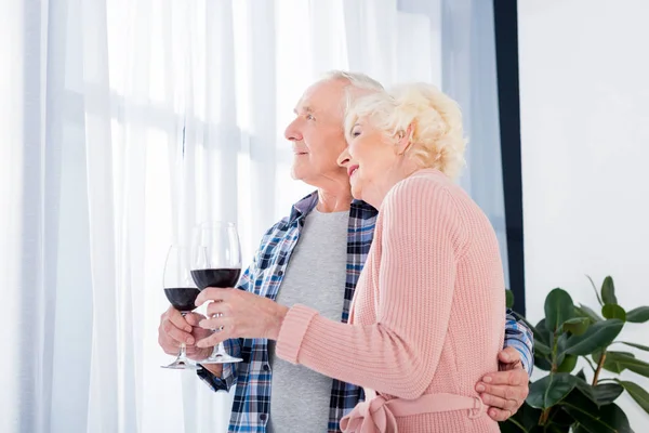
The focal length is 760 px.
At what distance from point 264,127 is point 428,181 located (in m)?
1.47

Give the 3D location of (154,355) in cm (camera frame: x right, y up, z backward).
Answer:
(-48, -39, -215)

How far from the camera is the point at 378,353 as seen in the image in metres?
1.17

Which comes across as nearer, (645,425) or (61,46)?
(61,46)

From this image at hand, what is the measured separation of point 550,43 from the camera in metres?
4.09

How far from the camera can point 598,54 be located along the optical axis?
12.8 ft

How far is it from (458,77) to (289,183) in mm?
1451

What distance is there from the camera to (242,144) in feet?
8.46

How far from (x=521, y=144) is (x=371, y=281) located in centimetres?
305

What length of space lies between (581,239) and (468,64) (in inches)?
41.8

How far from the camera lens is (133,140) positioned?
7.02 feet

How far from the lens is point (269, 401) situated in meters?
1.76

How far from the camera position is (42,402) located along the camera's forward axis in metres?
1.77

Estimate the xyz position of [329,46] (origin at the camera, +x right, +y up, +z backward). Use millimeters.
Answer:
(19, 678, -3037)

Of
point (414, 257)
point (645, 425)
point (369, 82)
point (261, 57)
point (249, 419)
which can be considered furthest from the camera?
point (645, 425)

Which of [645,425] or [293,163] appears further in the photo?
[645,425]

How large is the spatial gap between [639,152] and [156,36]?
250 centimetres

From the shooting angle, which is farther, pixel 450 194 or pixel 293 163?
pixel 293 163

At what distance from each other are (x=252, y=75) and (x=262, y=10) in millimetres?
244

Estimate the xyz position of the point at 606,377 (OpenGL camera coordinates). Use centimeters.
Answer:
(139, -79, -377)

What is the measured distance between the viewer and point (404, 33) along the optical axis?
11.8ft

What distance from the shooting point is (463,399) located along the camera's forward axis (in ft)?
4.09

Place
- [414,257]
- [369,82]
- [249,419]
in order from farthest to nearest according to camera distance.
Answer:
[369,82], [249,419], [414,257]
